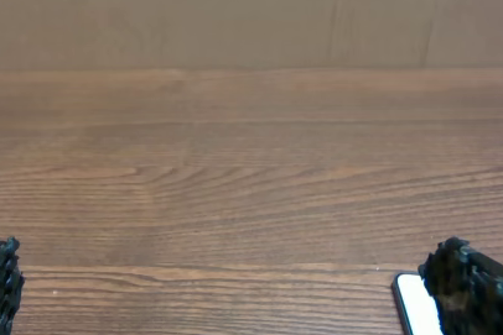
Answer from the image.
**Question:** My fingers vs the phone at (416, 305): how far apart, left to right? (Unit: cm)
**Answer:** 14 right

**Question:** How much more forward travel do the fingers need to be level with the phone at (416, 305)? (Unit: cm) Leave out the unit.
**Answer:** 11

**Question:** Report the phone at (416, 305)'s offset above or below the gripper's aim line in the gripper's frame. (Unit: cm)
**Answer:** 15 down

